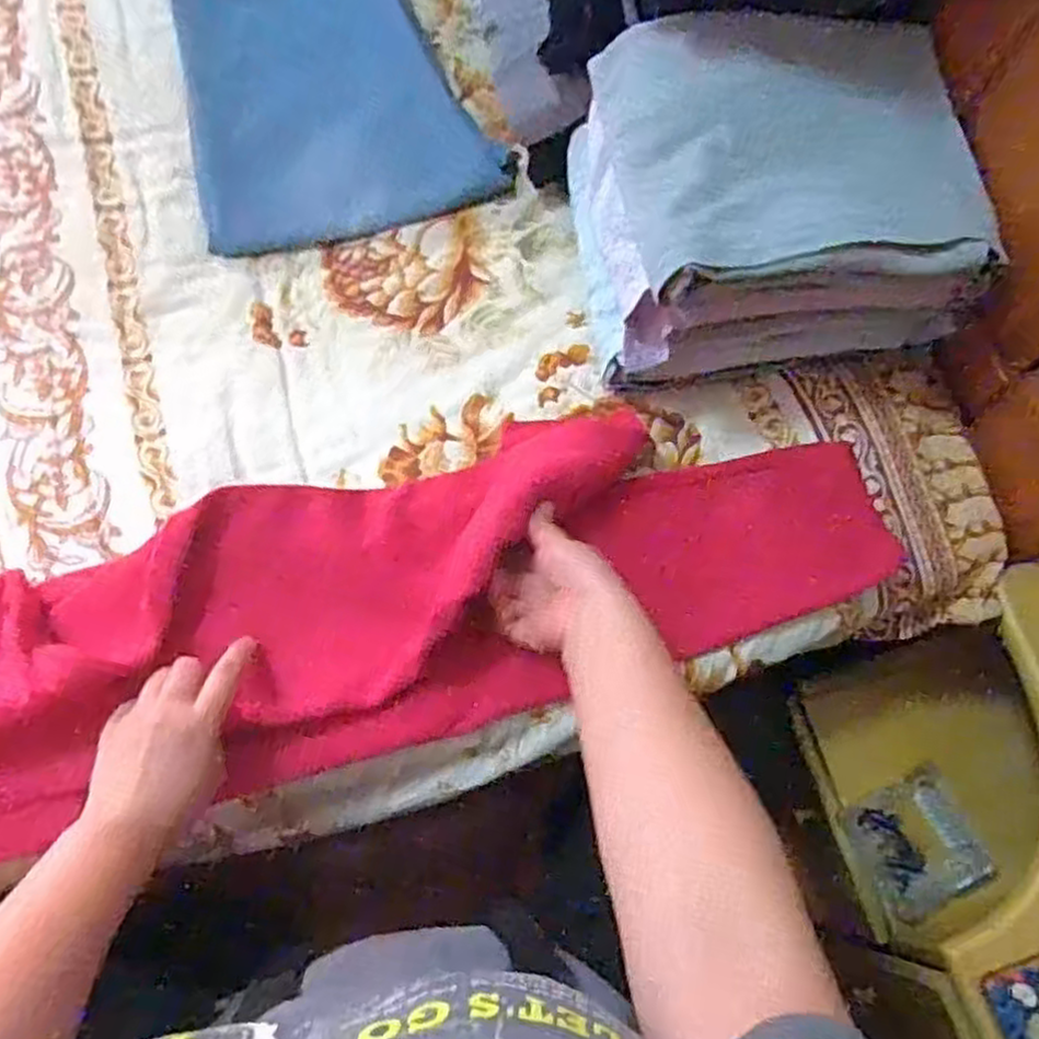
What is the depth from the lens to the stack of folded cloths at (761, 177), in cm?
57.4
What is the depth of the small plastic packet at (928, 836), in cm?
71.0
